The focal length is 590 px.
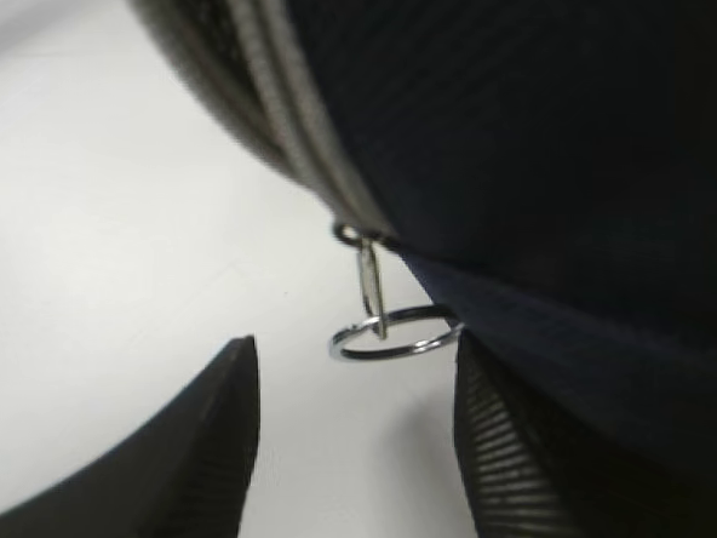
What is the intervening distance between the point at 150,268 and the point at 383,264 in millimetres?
101

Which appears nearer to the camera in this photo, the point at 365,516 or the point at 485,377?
the point at 485,377

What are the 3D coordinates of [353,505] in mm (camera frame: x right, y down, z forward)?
(-1, 65, 167)

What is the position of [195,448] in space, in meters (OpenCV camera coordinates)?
(-0.021, 0.024, 0.079)

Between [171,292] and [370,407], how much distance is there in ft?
0.33

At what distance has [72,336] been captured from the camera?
0.785 ft

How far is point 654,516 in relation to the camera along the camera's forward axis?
6.3 cm

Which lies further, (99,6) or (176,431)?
(99,6)

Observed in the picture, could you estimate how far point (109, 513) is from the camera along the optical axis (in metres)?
0.07

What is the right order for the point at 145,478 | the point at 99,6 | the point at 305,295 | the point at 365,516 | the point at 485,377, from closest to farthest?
the point at 145,478 → the point at 485,377 → the point at 365,516 → the point at 305,295 → the point at 99,6

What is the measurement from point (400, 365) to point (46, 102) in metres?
0.28

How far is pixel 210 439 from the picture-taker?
0.279 ft

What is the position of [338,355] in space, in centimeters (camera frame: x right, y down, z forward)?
(-0.6, 2.8, 19.4)

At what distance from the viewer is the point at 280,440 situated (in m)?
0.18

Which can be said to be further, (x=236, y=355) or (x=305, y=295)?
(x=305, y=295)

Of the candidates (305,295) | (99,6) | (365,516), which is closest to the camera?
(365,516)

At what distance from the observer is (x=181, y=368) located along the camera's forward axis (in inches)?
8.38

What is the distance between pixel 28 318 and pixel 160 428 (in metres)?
0.20

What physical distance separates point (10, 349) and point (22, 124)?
0.524 ft

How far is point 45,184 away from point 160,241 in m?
0.10

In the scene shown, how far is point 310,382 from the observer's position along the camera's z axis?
19.2cm

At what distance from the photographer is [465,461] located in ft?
0.37

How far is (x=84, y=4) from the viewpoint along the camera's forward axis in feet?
1.33
